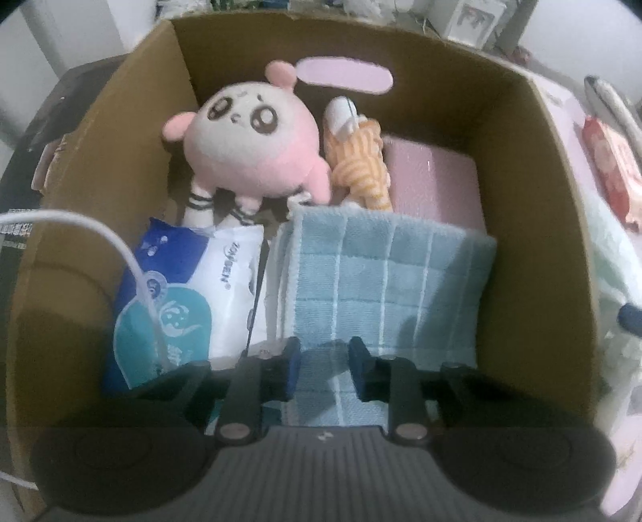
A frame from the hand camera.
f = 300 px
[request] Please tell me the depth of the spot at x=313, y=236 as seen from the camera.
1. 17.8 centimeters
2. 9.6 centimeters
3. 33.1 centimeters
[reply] 1. 17.8 centimeters
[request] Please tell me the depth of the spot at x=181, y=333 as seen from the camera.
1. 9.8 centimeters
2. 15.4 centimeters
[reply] 2. 15.4 centimeters
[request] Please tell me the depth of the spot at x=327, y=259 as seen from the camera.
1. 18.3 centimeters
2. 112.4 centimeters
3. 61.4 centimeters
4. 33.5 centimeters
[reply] 1. 18.3 centimeters
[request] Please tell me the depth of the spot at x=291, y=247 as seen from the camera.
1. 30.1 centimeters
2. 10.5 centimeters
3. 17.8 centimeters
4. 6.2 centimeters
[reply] 3. 17.8 centimeters
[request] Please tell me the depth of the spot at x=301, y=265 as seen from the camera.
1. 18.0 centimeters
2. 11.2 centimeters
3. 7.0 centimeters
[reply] 1. 18.0 centimeters
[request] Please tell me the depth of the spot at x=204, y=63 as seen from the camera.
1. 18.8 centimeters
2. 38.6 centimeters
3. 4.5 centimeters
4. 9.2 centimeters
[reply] 1. 18.8 centimeters
